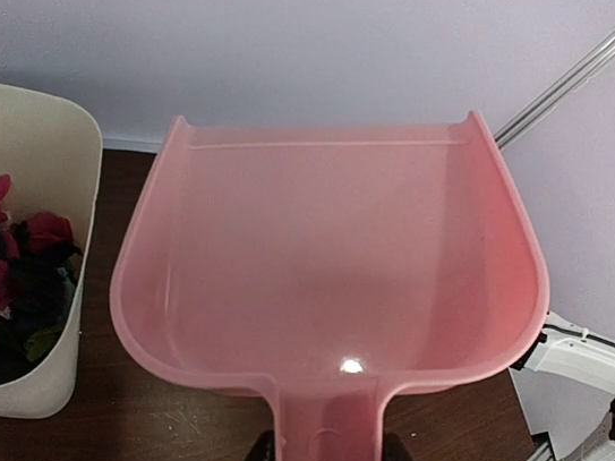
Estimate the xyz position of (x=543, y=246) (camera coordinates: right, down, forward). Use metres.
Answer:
(0.543, 0.030, 0.765)

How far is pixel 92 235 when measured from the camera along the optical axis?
0.457 meters

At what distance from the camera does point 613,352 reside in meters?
0.321

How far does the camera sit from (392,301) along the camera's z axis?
0.134 meters

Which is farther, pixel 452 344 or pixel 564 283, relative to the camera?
pixel 564 283

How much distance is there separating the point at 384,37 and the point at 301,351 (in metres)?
0.560

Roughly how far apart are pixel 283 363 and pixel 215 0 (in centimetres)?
46.9

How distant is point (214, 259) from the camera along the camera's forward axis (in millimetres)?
143

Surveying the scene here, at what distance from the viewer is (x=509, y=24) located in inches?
21.80

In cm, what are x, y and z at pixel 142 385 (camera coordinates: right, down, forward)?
(-19.5, 17.8, 39.2)

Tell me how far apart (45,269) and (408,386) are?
1.065 ft

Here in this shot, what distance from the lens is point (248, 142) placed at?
168 mm

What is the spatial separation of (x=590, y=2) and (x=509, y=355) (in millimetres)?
814

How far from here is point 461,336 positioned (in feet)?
0.403

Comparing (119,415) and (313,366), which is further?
(119,415)

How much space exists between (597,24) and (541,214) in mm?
460

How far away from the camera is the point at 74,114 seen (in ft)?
0.770

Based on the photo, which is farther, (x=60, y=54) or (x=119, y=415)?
(x=60, y=54)

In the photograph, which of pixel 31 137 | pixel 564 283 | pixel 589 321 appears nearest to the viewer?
pixel 31 137

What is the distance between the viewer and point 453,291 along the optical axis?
0.133 metres

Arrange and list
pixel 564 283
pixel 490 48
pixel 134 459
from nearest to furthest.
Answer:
pixel 134 459 → pixel 490 48 → pixel 564 283

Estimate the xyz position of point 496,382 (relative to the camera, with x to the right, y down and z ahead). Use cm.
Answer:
(41.0, 32.7, 71.2)

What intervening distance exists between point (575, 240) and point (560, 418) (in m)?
0.420
